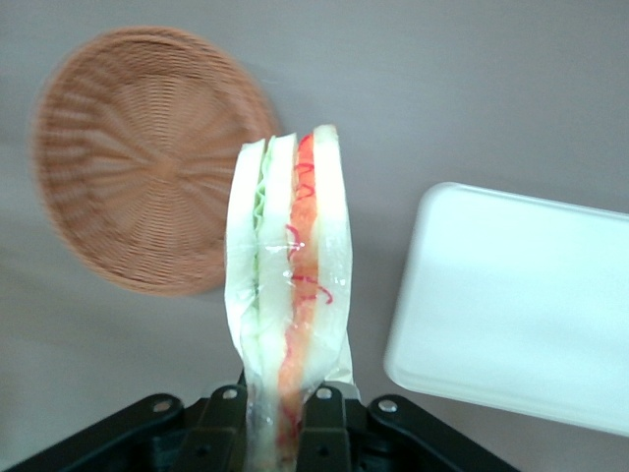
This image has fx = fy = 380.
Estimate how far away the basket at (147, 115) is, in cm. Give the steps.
Real span ≈ 29.0 cm
Opposite edges: (102, 275), (188, 33)
Span in the image = √((188 − 102)² + (275 − 33)²) = 257 px
Depth = focal length × real span ÷ span in the image = 380 × 29.0 ÷ 257 = 42.9 cm
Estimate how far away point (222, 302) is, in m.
0.50
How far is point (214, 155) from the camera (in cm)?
45.3
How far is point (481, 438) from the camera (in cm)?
50.2
